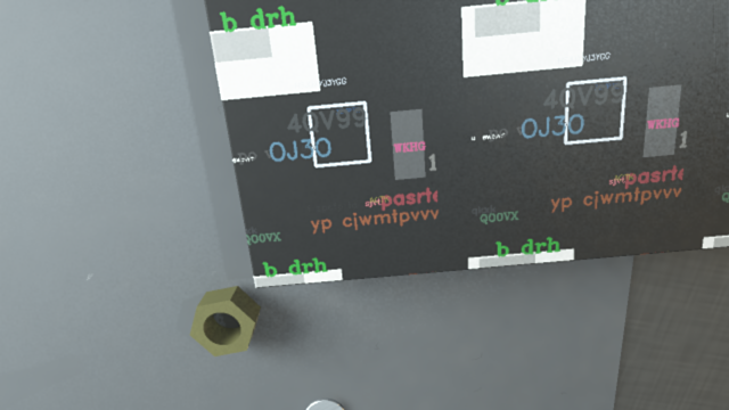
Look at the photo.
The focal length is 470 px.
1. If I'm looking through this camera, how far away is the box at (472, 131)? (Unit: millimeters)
168 millimeters
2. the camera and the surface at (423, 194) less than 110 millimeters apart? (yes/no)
no
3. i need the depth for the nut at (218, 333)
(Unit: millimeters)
212 millimeters
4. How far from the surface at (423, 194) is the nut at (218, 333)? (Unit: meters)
0.11 meters
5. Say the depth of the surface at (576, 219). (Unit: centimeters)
18 centimeters
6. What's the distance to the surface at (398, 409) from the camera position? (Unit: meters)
0.23 meters
